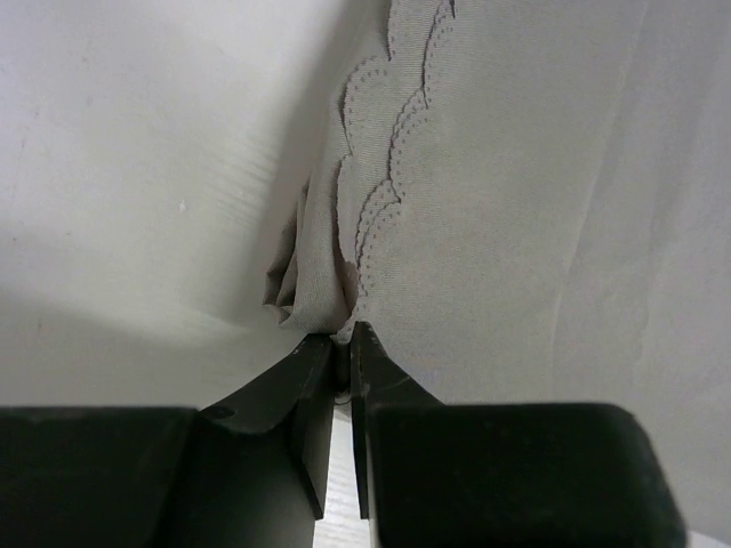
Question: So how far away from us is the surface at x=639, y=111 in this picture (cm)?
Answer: 19.4 cm

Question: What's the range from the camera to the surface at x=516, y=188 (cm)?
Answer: 17.5 cm

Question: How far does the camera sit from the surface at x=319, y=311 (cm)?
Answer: 13.9 cm

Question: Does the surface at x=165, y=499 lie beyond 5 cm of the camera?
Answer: No

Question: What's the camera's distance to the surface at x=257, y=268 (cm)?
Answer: 14.9 cm

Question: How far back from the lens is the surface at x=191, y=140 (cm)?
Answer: 14.0 cm

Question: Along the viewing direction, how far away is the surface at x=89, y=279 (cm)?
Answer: 13.1 cm

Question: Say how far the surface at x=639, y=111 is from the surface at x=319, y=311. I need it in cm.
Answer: 16.7 cm

